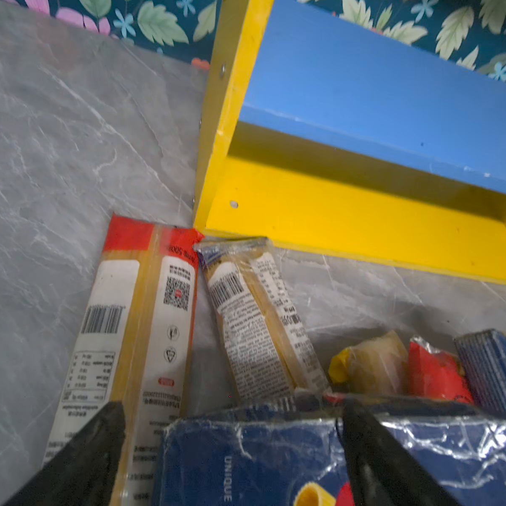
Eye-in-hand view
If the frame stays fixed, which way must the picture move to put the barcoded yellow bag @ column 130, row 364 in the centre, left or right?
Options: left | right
right
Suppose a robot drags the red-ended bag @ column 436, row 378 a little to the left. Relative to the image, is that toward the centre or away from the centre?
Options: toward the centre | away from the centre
toward the centre
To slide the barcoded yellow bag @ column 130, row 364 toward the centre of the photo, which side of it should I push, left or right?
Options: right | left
left
